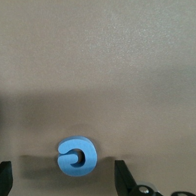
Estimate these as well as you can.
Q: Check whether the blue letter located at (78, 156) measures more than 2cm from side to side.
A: Yes
